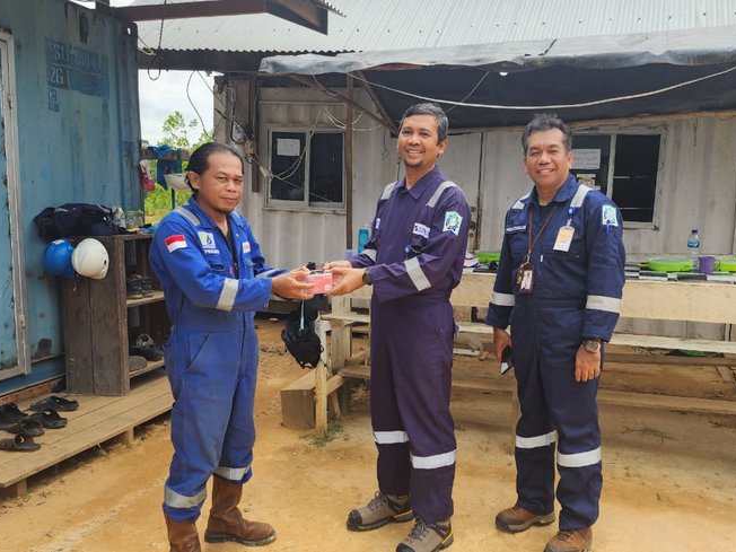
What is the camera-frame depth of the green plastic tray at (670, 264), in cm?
422.3
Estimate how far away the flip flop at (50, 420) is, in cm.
416.8
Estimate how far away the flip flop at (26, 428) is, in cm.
401.6
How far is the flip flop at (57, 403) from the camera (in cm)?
448.0
